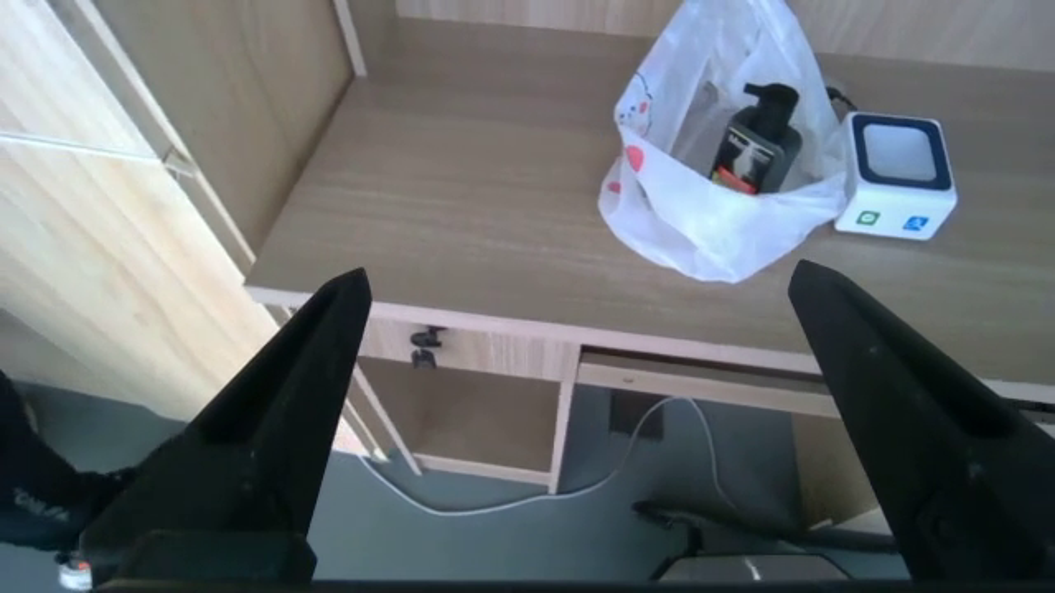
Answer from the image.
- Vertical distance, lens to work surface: 41.3 centimetres.
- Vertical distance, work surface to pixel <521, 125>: 0.0 centimetres.
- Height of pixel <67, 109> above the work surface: 14.9 centimetres.
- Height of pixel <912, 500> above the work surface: 32.4 centimetres.
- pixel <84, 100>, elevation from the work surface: 16.0 centimetres.
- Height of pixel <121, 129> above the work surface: 13.7 centimetres.
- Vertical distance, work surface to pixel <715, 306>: 0.0 centimetres.
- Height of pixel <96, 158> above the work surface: 10.0 centimetres.
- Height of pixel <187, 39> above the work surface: 16.7 centimetres.
